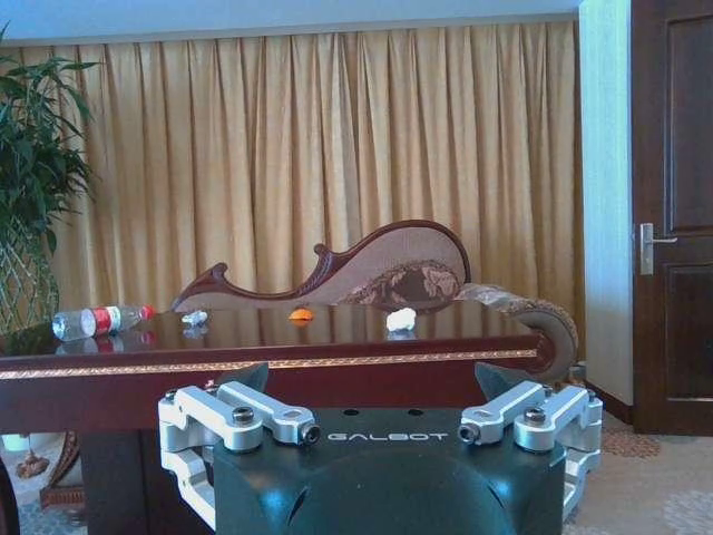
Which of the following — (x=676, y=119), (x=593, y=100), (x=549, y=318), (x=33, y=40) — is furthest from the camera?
(x=33, y=40)

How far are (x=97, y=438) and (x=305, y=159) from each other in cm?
212.1

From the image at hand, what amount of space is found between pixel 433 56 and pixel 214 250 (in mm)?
1969

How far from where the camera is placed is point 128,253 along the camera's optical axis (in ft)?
9.678

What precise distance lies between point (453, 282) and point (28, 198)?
2218 millimetres

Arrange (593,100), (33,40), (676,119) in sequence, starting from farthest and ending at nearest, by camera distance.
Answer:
(33,40), (593,100), (676,119)

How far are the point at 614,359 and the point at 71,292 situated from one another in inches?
132.85

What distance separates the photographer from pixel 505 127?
2939mm

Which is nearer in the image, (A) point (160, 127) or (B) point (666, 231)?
(B) point (666, 231)

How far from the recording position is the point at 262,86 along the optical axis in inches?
113.95

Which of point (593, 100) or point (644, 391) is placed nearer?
point (644, 391)

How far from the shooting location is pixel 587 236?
2.497m

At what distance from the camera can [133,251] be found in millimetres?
2954

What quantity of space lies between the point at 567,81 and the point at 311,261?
209.8 cm

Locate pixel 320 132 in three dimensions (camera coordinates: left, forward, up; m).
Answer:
(0.209, 2.894, 0.920)

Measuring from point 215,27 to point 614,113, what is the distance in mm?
2303

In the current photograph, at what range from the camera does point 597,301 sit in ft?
7.955

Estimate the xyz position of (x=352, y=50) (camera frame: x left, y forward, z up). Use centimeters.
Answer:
(-0.5, 289.9, 146.9)

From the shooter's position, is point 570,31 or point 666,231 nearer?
point 666,231

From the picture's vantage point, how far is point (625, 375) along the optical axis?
7.119 feet

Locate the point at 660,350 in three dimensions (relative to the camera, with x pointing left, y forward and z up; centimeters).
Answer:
(-145.1, 203.5, -37.6)

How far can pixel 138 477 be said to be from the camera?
126.2cm

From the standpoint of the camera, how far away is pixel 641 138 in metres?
1.991
